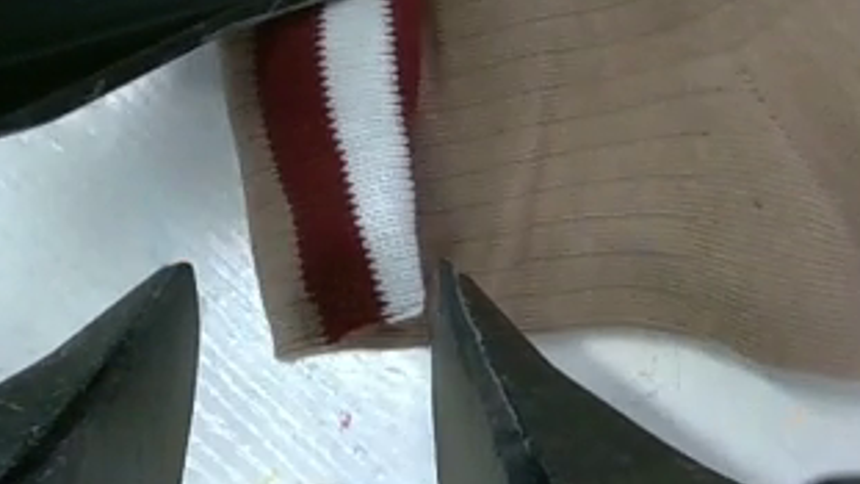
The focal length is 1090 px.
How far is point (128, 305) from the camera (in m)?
0.128
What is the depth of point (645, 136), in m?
0.180
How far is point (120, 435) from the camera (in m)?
0.105
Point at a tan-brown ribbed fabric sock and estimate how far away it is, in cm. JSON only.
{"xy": [783, 45], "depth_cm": 17.2}
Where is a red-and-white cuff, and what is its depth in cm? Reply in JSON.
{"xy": [322, 84], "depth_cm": 17.8}
